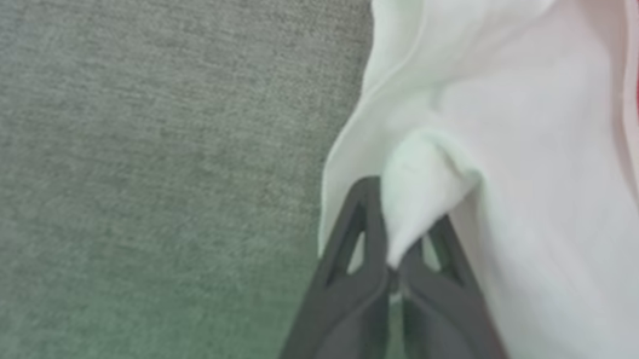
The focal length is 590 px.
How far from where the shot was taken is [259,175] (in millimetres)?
121

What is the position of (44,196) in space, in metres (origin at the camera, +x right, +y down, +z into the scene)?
(-0.051, 0.003, 0.119)

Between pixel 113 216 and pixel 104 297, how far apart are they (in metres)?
0.015

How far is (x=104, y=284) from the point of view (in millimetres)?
116

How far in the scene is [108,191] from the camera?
12.0cm

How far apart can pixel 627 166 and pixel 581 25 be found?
35 millimetres

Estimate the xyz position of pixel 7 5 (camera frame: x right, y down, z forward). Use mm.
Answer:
(-64, -36, 129)

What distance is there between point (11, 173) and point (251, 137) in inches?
1.76

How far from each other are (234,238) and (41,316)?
0.117ft

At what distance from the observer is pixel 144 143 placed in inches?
4.81

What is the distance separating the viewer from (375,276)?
79 mm

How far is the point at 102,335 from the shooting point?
0.114 metres

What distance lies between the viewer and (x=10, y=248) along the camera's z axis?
0.384ft

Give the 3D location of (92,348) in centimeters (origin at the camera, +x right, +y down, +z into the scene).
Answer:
(-4.0, 3.0, 11.3)

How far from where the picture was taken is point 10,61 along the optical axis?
12.6cm

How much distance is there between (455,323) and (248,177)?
0.198ft

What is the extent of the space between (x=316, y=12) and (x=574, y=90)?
60 mm

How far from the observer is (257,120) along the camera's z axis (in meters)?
0.124
